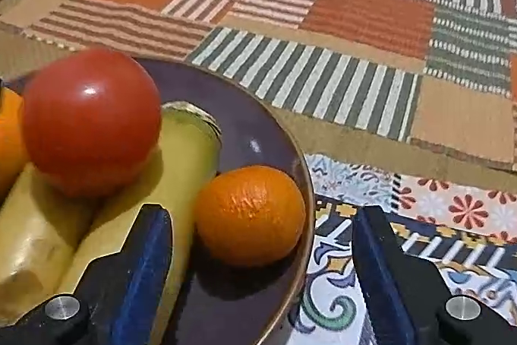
> Tell me the width of the small mandarin in the real world. Reply in plain English.
3.7 cm or so.
> Which is farther out, the dark purple plate or the red tomato? Reply in plain English.
That's the dark purple plate.
> how far the small mandarin seen at (250, 215) from the red tomato seen at (92, 118)
Reply in plain English.
About 5.8 cm apart.
